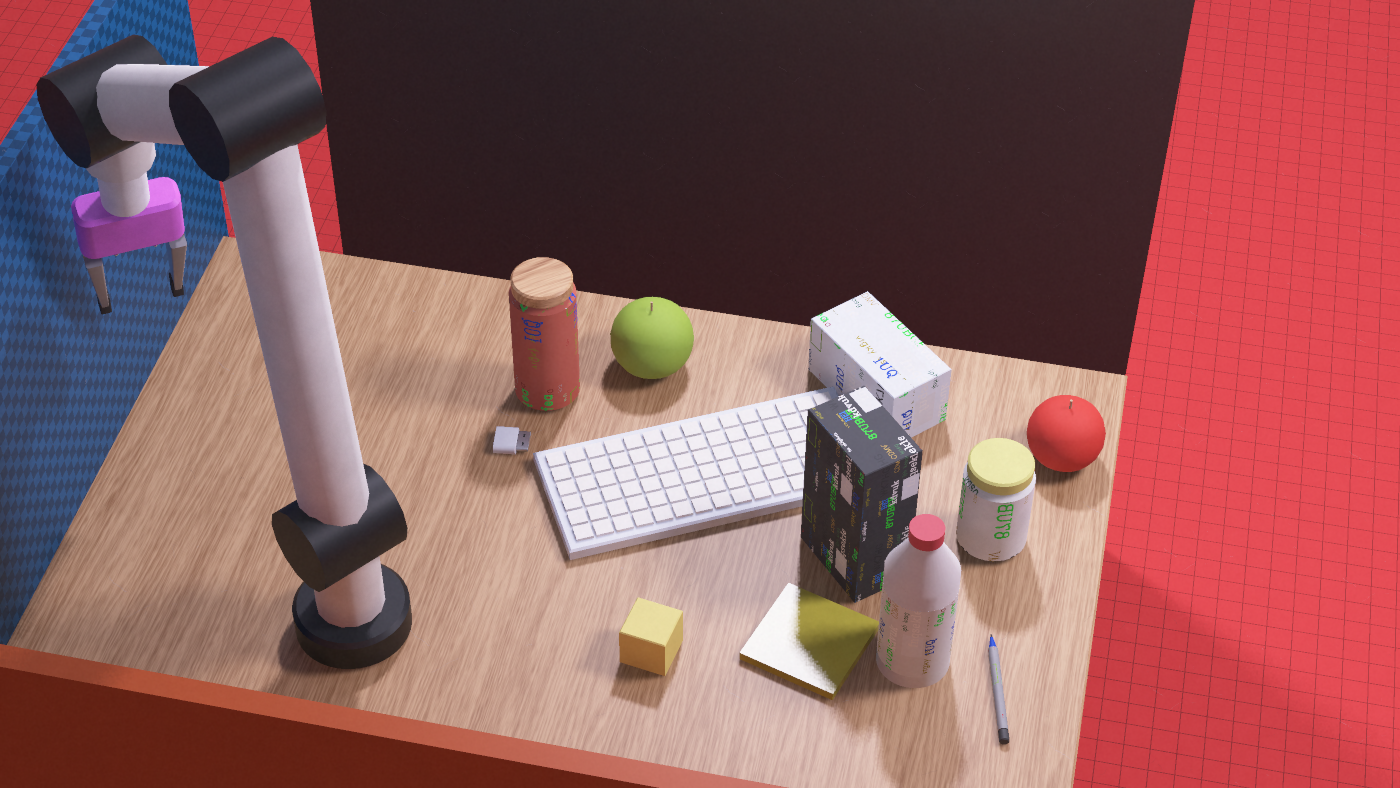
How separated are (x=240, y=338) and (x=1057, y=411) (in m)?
0.807

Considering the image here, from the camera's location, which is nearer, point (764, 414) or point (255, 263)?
point (255, 263)

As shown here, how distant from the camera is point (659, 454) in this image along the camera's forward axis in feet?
7.547

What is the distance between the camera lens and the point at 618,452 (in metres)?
2.305

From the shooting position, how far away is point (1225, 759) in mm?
2890

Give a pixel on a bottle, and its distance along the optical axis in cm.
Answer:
(918, 606), 205.2 cm

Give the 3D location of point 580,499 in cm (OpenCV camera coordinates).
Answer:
(-11.1, 9.8, 226.4)

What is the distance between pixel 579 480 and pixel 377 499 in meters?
0.270

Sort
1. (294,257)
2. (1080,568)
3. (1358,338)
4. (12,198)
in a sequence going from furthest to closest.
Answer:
(1358,338), (1080,568), (12,198), (294,257)

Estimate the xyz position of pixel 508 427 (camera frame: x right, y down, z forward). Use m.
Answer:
(-0.183, 0.032, 2.333)

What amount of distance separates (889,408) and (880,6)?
1.691ft

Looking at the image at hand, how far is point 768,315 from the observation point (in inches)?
115.86

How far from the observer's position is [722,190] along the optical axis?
2818mm

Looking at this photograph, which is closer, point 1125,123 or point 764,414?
point 764,414

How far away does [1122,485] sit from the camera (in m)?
3.196

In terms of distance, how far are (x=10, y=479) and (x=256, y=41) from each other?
184.9 centimetres

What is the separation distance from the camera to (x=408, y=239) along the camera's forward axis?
9.786 ft

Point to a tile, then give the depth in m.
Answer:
[810,641], 2.154 m

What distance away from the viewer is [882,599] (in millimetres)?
2088
